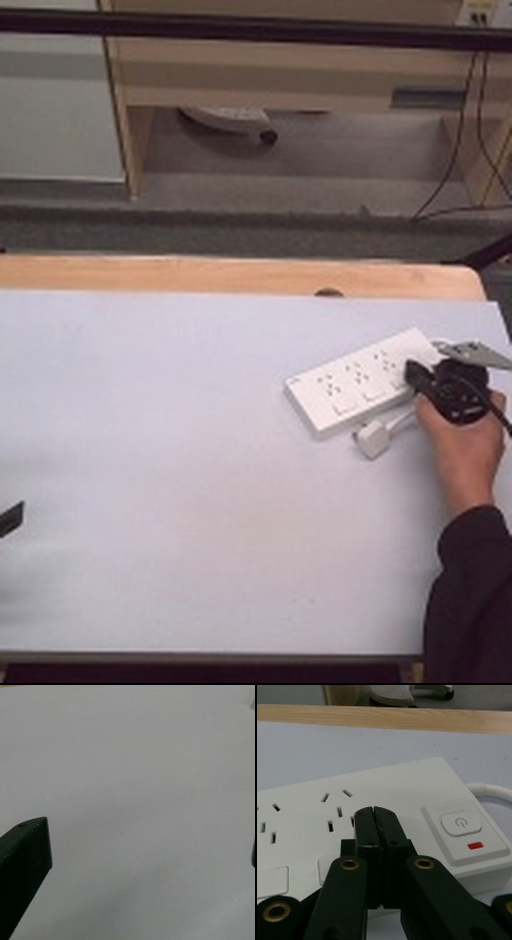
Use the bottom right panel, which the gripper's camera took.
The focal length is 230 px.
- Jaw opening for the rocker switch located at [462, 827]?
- About 1.8 centimetres across.
